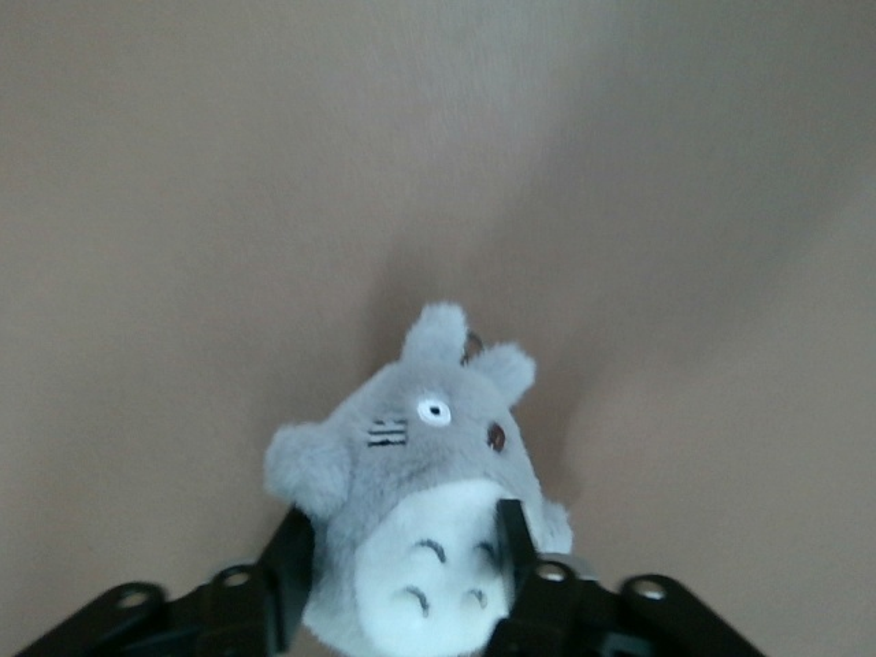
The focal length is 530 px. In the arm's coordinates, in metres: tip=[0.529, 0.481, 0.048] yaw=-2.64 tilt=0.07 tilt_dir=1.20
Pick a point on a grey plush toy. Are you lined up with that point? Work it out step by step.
Grey plush toy: at (418, 529)
Where the gripper would land: (406, 523)
Offset right in the picture ≈ 0.006 m
Offset up in the picture ≈ 0.016 m
Picture right, in the arm's axes = (cos(yaw), sin(yaw)) = (cos(-2.64), sin(-2.64)) = (-0.877, -0.481)
Picture up, in the arm's axes = (-sin(yaw), cos(yaw)) = (0.481, -0.877)
Move = offset right × picture right + offset up × picture up = 0.006 × (-0.877, -0.481) + 0.016 × (0.481, -0.877) = (0.002, -0.017) m
Goal = tip + move = (0.529, 0.481) + (0.002, -0.017) = (0.531, 0.464) m
Length of the move = √(0.002² + (-0.017)²) = 0.017 m
Lined up (within 0.02 m)? 0.017 < 0.02, so yes
